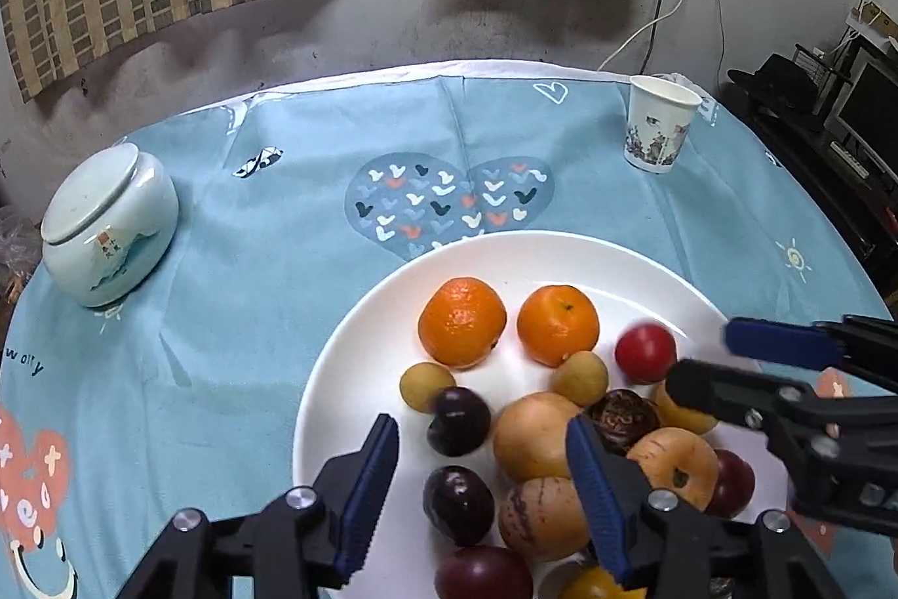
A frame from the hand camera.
Q: Suppose the robot is aiming for the paper cup but is positioned above the orange fruit seen at 464,318 by mistake. To fix this, should it move right or left?
A: Right.
Q: Which side of centre would the paper cup appear on in a copy of this photo wrongly mirrored left-to-right twice, right or left?
A: Right.
Q: If the camera moved only as far as the orange fruit seen at 464,318 is away, would it still fall short of the paper cup?
A: Yes.
Q: If the dark fruit seen at 456,498 were laid flat and centered on top of the paper cup, would it overhang the edges?
A: No.
Q: Would a computed width ratio of the dark fruit seen at 456,498 over the paper cup below one be a mistake?
A: No.
